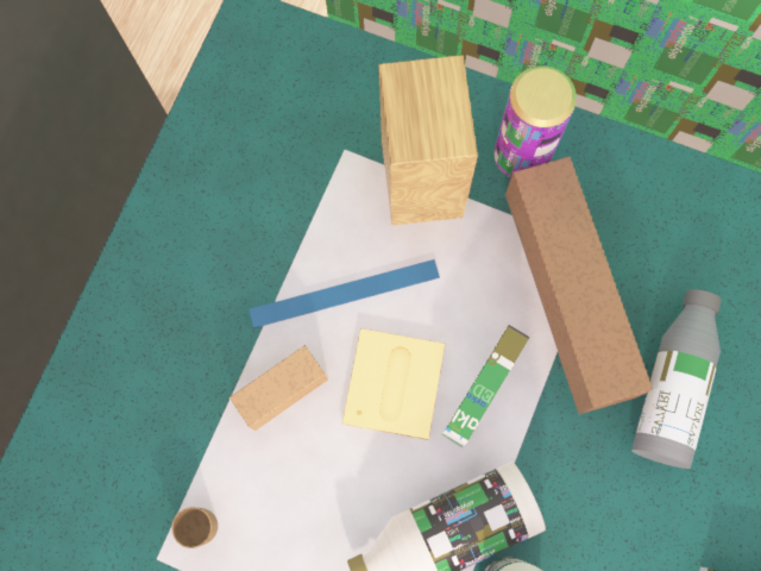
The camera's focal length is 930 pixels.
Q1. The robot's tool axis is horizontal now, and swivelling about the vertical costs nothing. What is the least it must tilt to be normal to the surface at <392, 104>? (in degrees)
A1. 90

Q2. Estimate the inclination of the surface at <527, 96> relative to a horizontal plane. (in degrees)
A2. 0

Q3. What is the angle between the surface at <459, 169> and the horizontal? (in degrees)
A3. 90

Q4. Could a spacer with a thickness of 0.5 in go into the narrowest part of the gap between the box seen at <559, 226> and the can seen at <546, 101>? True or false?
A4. false

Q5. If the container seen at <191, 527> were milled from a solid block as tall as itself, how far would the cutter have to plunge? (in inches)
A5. 1.2

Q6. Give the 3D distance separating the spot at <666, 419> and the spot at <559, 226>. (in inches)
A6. 7.2

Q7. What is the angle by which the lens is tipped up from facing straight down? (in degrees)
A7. 13

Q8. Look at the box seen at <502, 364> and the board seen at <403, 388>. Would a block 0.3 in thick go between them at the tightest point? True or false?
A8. true

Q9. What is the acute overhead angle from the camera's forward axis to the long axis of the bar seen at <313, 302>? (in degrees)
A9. 79

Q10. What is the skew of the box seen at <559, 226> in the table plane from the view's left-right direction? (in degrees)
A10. 74

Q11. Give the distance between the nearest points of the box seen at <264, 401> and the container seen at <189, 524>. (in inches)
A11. 3.0

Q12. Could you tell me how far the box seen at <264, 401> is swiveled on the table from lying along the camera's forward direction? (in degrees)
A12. 59

